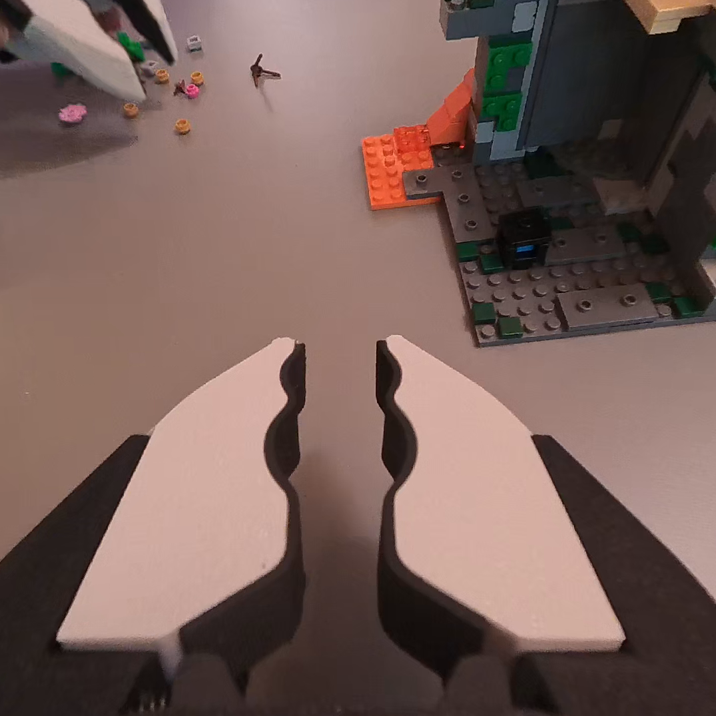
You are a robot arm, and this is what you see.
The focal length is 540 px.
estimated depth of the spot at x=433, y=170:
25 cm
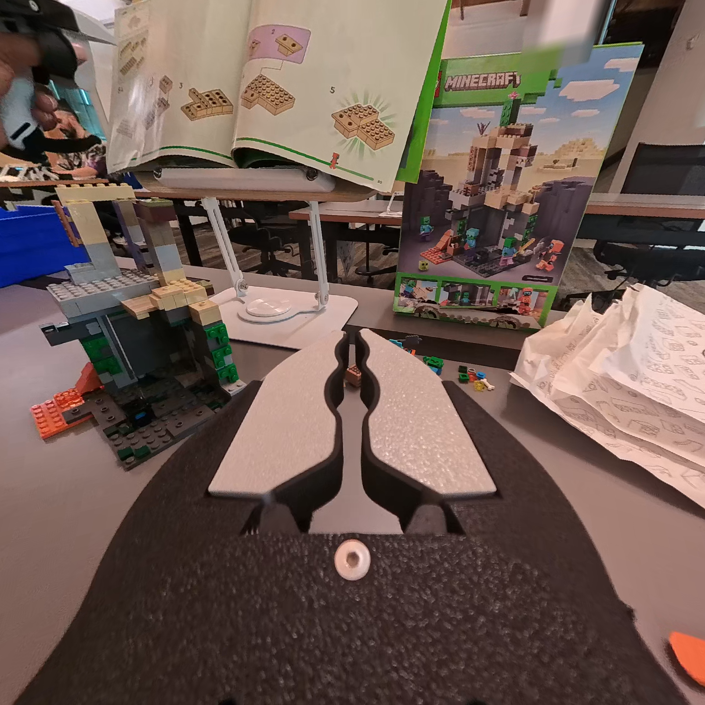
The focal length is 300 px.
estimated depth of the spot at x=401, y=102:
26 cm
